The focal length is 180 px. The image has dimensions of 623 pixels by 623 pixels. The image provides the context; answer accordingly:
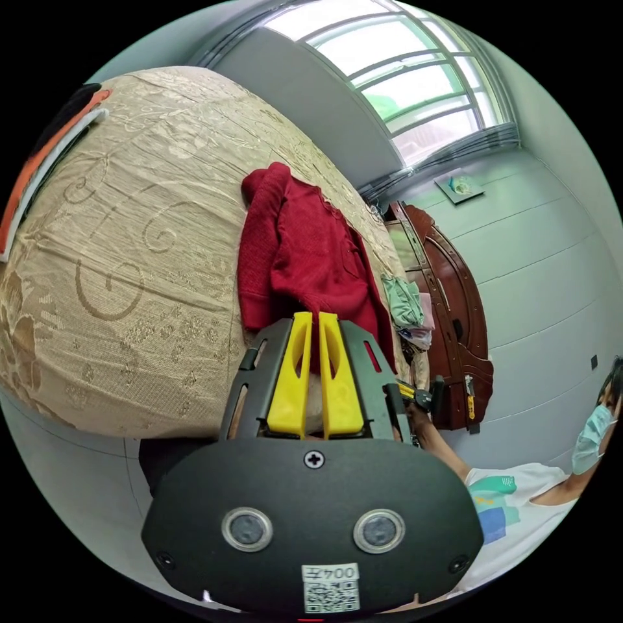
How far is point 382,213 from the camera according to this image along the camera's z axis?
1998mm

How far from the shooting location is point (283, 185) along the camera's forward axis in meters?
0.38

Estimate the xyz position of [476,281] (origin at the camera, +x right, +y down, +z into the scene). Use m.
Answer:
(1.486, -0.325, 1.270)

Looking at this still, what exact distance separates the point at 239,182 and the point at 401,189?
8.625 ft

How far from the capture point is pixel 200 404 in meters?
0.19

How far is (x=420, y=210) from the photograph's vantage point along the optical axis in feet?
5.79

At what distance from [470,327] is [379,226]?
127.2 centimetres

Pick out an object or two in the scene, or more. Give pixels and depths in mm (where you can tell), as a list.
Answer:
- dark wooden headboard (453, 311): 1286 mm
- barred window (402, 71)

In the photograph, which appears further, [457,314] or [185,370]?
[457,314]

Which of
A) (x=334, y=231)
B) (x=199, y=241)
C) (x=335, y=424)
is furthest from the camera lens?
(x=334, y=231)

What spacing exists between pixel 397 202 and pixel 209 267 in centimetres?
242.8

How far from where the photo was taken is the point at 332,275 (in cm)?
54.9

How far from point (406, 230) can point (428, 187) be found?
100.5cm

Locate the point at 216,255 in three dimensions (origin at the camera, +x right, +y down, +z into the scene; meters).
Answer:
(-0.162, -0.103, 0.269)

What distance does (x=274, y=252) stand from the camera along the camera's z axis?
1.147 feet

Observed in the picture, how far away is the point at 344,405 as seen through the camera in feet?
0.23

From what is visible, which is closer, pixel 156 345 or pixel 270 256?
pixel 156 345

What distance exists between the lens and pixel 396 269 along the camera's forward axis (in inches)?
54.02
